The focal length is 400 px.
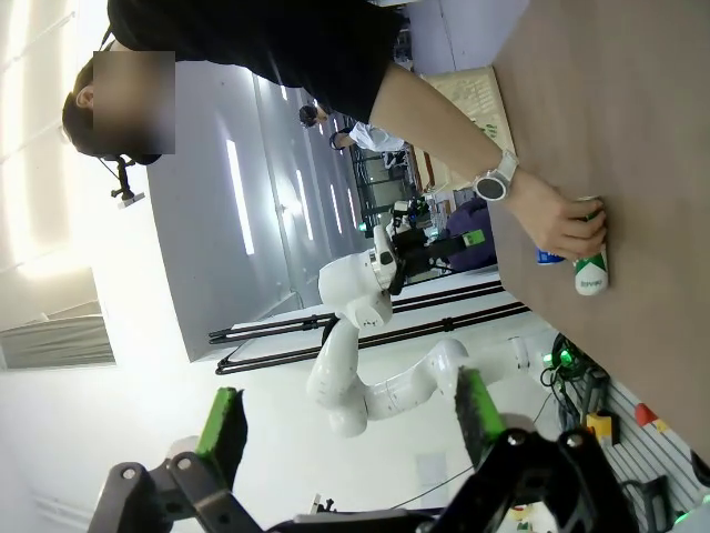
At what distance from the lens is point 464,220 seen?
2182mm

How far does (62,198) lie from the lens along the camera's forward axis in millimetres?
3074

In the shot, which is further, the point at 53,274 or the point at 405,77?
the point at 53,274

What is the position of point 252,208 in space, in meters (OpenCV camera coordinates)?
(-0.980, -0.624, 3.700)

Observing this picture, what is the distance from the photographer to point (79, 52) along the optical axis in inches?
85.24

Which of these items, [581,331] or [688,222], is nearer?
[688,222]

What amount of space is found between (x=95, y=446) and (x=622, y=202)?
11.258 feet

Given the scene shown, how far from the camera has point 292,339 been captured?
2.003m

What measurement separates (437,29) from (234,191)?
279.7 centimetres

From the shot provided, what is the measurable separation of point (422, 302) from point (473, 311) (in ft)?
0.784

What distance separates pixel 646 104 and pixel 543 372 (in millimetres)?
831

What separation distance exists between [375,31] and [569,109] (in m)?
0.311

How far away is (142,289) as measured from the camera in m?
2.376

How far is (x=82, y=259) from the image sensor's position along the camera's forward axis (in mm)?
3406

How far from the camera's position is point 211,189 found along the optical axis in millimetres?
3057

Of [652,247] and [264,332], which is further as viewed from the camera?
[264,332]

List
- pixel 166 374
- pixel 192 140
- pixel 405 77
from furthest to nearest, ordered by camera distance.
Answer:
pixel 192 140
pixel 166 374
pixel 405 77

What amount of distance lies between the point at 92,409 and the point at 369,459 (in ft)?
7.220

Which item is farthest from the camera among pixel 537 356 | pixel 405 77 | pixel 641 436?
pixel 537 356

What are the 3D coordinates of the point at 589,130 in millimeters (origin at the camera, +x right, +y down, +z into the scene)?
(329, -200, 463)

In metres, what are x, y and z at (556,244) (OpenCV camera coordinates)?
(0.275, -0.039, 0.493)

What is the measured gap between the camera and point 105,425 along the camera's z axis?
2.443 meters

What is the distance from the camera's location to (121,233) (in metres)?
2.333
